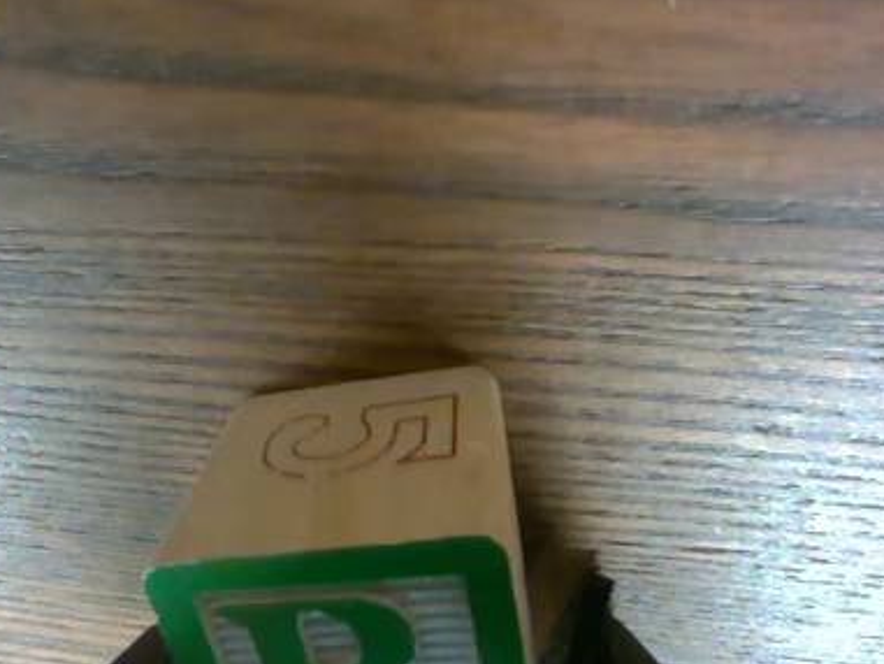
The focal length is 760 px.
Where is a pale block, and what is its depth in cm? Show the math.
Position in the image: (337, 593)
Opposite edges: (160, 620), (519, 580)
Size in pixels = √((519 - 160)² + (620 - 580)²) = 361 px
Real size ≈ 3.2 cm
Depth = focal length × real size / size in pixels = 760 × 3.2 / 361 = 6.7 cm
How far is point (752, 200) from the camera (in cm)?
7.1
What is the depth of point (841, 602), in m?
0.09
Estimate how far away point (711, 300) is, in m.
0.08
